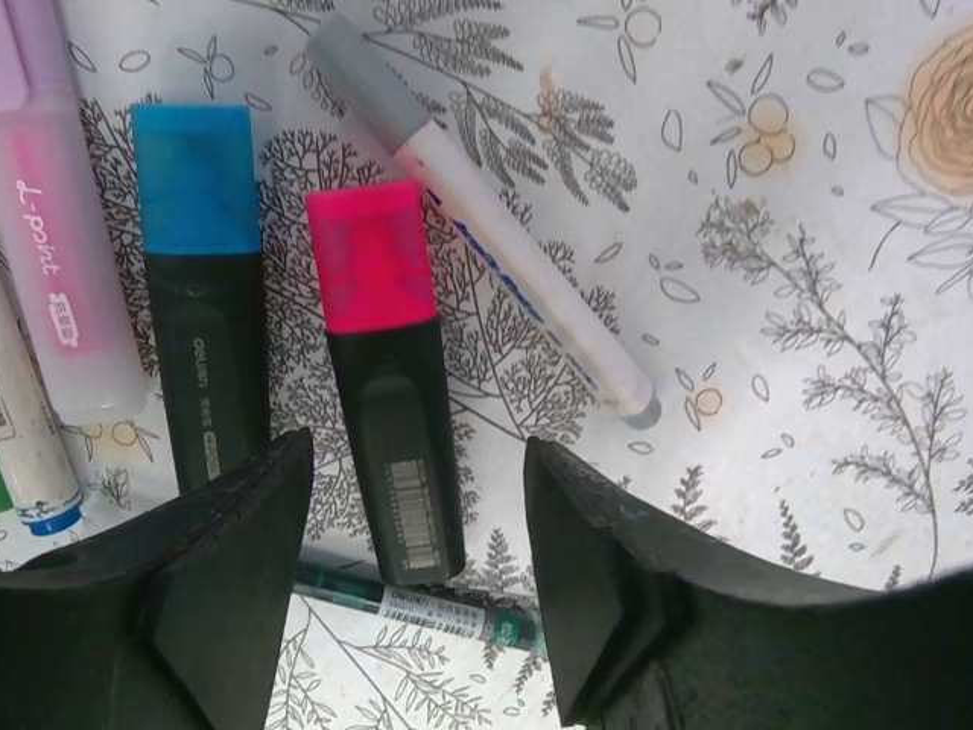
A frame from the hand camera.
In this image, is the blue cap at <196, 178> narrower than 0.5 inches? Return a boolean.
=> False
